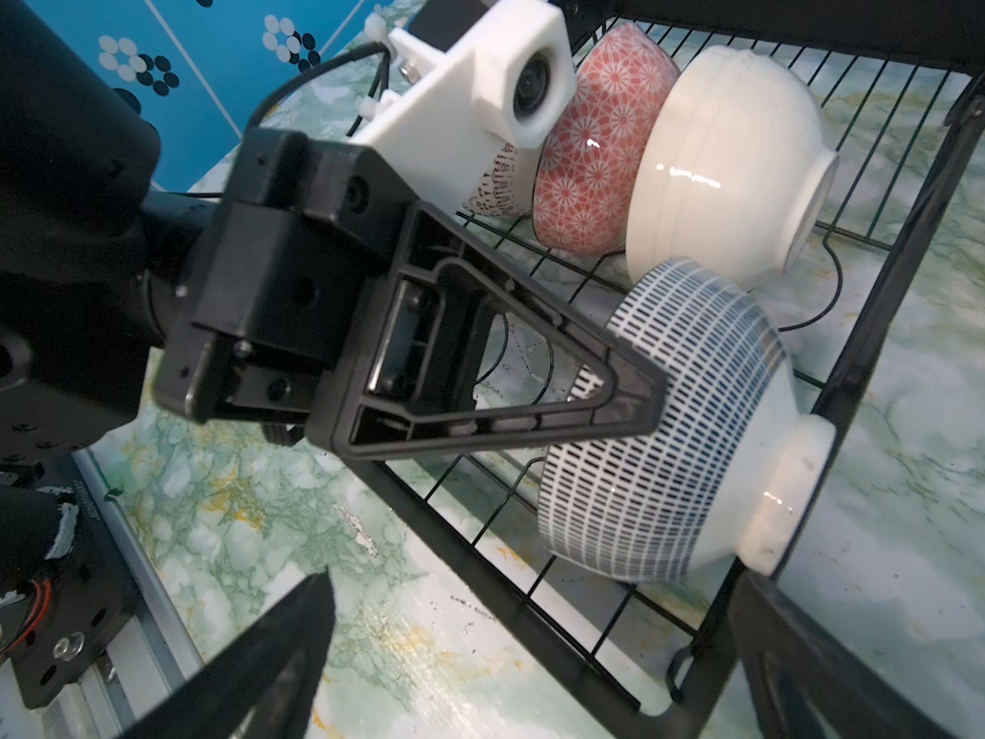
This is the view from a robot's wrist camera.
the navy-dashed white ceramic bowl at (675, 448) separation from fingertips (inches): 2.2
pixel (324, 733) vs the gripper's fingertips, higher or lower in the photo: lower
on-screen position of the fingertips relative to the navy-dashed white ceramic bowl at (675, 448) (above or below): below
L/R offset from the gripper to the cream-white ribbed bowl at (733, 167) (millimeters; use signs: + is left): -87
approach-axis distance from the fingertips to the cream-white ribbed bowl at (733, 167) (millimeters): 126
